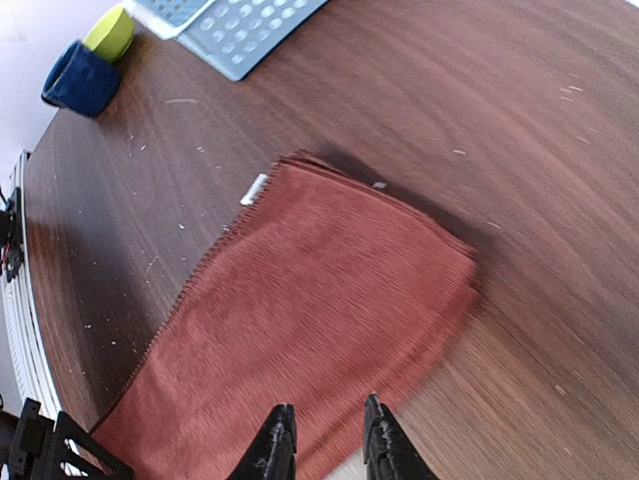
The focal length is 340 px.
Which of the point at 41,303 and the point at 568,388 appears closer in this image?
the point at 568,388

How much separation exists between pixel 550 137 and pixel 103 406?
423mm

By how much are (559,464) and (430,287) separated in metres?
0.130

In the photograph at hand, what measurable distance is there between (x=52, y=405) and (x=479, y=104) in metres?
0.531

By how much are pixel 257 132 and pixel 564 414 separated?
0.911ft

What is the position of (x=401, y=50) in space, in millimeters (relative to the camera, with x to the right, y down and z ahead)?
(58, -140, 222)

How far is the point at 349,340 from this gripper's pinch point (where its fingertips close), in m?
0.094

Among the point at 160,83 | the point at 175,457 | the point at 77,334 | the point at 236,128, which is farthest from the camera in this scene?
the point at 160,83

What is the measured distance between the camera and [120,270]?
275 mm

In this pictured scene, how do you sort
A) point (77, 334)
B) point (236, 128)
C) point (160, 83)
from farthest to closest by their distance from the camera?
1. point (160, 83)
2. point (77, 334)
3. point (236, 128)

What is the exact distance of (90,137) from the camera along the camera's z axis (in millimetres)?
371

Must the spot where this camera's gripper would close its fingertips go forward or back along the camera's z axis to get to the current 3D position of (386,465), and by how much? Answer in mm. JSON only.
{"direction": "back", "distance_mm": 28}

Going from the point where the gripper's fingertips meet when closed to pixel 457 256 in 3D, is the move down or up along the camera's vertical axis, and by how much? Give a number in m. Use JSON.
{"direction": "up", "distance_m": 0.045}

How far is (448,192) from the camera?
186mm

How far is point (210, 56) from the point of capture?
0.770ft

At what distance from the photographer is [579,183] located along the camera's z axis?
157 mm

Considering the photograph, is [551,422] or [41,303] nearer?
[551,422]

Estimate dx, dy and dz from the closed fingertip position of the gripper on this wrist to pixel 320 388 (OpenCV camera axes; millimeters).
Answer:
(-4, 32, 91)

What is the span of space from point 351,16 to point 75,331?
1.363 feet

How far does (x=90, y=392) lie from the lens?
0.261 m

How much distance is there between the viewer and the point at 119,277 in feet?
0.899

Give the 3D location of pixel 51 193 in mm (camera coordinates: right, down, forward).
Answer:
(-407, -66, 388)

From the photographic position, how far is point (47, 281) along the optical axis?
33.7 centimetres

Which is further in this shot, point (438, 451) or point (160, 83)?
point (160, 83)

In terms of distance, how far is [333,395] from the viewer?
0.590 ft

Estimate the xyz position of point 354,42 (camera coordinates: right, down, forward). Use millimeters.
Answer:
(25, -156, 240)

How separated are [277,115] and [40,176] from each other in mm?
481
